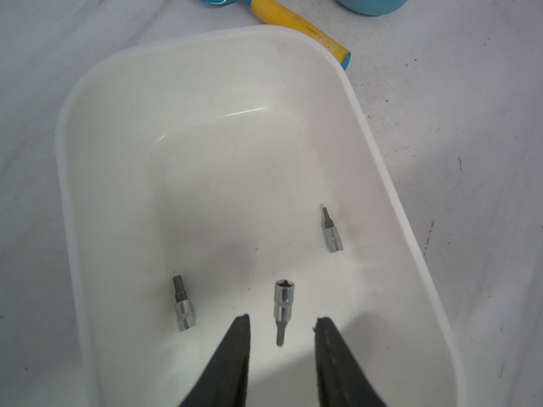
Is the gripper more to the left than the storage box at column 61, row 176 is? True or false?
false

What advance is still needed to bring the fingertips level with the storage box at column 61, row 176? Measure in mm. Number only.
43

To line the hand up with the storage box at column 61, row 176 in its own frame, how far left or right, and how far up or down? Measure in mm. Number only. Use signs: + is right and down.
(-110, -47)

